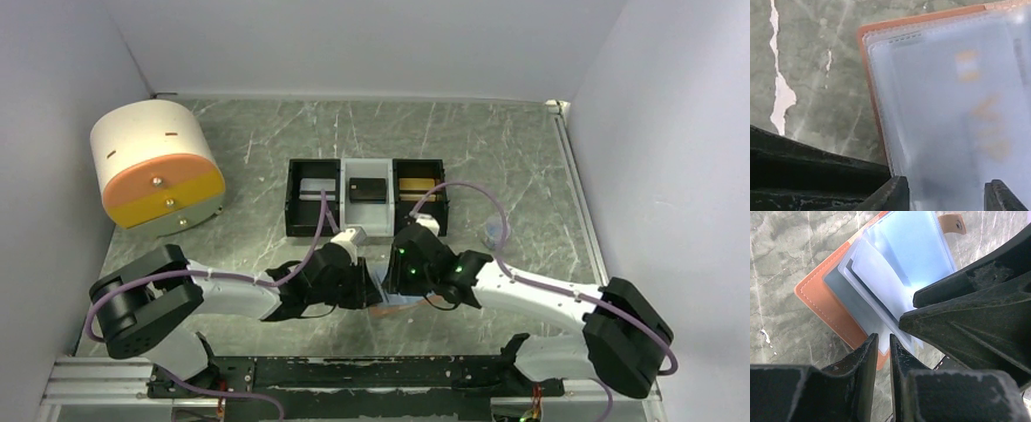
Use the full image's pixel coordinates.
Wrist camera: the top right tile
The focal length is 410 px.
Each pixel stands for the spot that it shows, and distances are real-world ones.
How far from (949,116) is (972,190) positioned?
3.1 cm

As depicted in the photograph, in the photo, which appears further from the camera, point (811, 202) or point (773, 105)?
point (773, 105)

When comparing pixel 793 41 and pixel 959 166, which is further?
pixel 793 41

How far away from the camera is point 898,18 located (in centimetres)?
19.2

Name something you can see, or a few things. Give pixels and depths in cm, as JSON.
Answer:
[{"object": "card", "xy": [965, 150], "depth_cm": 15.2}]

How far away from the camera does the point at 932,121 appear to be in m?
0.15

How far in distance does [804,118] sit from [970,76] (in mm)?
121

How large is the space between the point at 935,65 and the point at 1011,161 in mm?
48

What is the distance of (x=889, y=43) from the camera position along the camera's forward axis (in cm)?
14.4

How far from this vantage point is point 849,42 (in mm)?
210

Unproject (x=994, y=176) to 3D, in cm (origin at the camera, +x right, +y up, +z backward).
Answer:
(4.1, -2.8, -15.6)

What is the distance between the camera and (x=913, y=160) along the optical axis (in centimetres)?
15.2

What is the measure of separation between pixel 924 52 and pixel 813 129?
113 mm

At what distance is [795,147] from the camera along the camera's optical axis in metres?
0.16

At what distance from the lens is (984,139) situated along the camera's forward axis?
15.2 cm

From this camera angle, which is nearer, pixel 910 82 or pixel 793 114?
pixel 910 82

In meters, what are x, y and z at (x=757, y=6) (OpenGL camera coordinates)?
(-0.069, 0.052, -0.237)

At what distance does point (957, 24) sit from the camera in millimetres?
146
